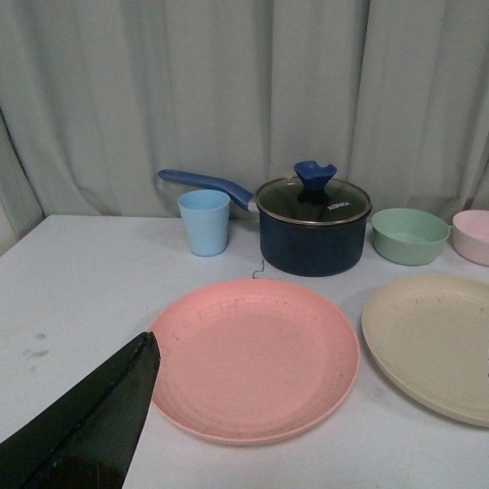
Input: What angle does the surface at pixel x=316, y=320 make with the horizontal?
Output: 29°
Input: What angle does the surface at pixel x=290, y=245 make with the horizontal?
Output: 83°
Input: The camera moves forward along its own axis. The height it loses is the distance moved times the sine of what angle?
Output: 30°
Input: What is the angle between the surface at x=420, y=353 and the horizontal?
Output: 2°
